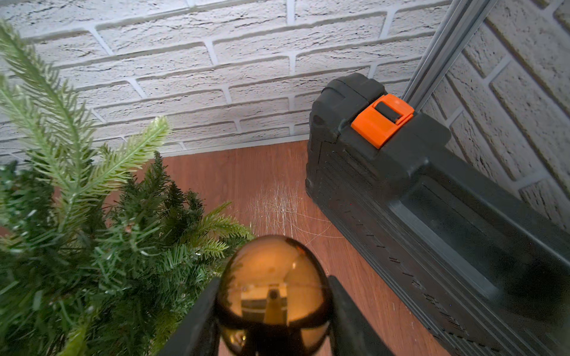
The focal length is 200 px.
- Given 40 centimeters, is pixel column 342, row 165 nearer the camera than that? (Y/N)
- Y.
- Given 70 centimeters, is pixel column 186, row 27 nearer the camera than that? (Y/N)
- Y.
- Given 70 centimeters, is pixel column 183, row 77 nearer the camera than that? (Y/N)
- Y.
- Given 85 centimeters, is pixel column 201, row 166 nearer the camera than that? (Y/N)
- Y.
